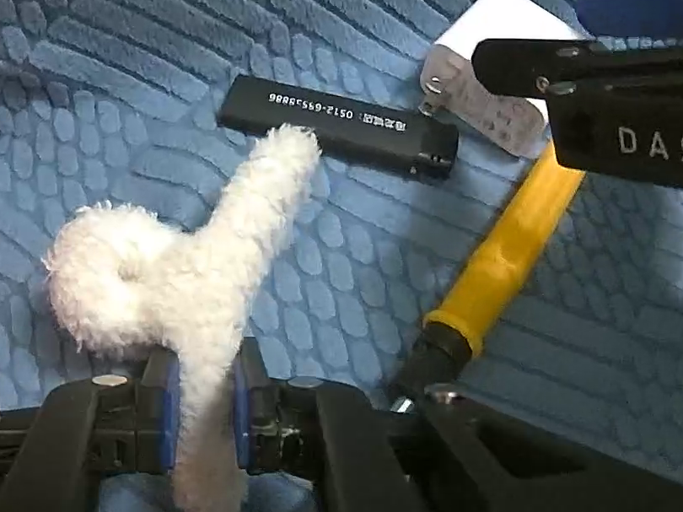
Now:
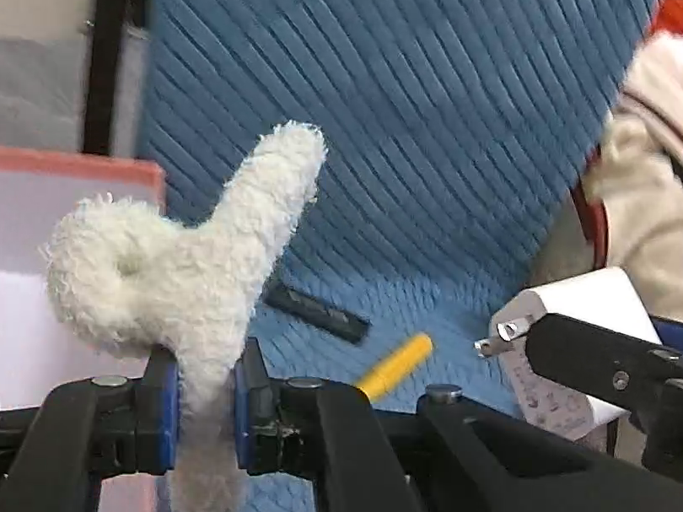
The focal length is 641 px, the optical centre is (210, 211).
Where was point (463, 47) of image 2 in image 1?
out of view
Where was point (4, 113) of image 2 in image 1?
out of view
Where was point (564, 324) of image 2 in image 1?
moved
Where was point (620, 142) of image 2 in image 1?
out of view
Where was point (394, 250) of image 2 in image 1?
out of view
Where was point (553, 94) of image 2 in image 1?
out of view
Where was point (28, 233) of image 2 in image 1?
out of view
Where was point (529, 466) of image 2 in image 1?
on the gripper
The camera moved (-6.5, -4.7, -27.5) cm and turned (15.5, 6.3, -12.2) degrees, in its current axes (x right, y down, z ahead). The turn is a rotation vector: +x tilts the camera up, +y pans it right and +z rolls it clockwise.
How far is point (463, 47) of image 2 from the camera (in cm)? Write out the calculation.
In image 1: out of view, so can't triangulate
Depth ≈ 40.4 cm
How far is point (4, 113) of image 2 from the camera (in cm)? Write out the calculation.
In image 1: out of view, so can't triangulate
Depth ≈ 125.2 cm
